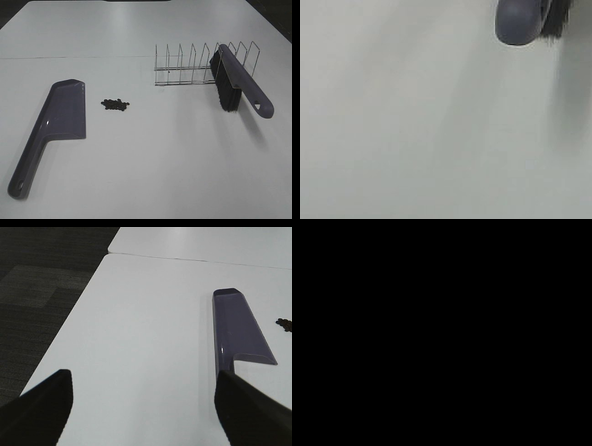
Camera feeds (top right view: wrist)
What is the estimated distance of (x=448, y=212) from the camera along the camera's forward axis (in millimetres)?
382

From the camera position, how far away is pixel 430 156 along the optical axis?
1.356ft

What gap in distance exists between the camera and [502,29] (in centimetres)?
31.8

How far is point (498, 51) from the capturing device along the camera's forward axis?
47.9cm

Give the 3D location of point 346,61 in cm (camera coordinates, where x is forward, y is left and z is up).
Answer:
(48.4, 8.3, 4.0)

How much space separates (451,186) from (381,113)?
8.9cm

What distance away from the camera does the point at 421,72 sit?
47.0cm

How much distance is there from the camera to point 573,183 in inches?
15.25

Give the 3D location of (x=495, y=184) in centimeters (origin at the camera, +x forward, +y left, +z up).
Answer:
(39.3, -3.5, -5.3)

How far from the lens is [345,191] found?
0.400 metres

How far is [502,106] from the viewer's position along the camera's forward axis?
0.438 metres

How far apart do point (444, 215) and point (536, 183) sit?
0.068 metres

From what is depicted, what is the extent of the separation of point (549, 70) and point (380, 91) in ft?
0.455

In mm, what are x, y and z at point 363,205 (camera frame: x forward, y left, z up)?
(392, 56, -66)

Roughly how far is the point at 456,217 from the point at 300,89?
176 mm

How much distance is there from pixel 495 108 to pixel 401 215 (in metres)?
0.113

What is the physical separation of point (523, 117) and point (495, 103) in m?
0.026

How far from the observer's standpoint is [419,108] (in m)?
0.444
